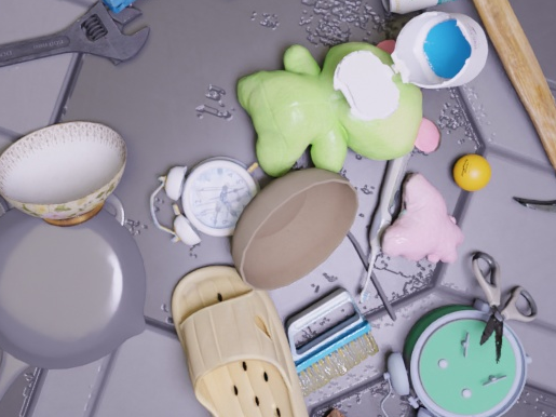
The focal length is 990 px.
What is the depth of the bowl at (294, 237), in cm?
104.3
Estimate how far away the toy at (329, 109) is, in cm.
104.8
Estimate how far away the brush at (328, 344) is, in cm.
107.7
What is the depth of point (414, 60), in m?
0.944
